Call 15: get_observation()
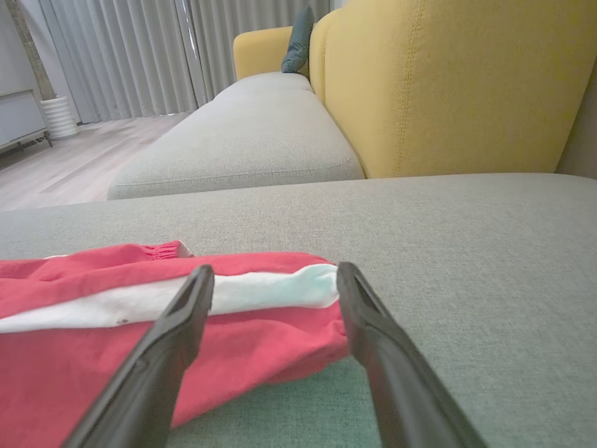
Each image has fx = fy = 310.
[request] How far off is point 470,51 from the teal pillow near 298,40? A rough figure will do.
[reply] 80 in
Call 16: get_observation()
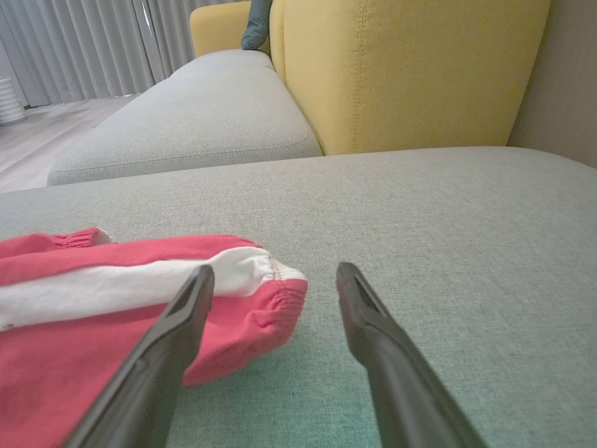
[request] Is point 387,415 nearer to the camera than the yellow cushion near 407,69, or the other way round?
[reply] Point 387,415
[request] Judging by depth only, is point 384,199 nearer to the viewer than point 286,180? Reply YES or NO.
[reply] YES
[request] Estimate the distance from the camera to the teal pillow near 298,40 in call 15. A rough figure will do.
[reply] 87 in
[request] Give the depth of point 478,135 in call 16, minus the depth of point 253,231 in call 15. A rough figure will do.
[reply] 10 in
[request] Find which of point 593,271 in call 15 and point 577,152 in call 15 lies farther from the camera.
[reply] Point 577,152 in call 15
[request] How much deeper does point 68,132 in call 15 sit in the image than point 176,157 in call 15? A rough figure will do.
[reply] 90 in
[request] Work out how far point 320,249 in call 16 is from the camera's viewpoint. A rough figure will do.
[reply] 9 in
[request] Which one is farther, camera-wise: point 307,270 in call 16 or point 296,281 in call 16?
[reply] Point 307,270 in call 16
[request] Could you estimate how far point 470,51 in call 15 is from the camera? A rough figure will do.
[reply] 19 in
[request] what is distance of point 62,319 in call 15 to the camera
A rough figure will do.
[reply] 6 in
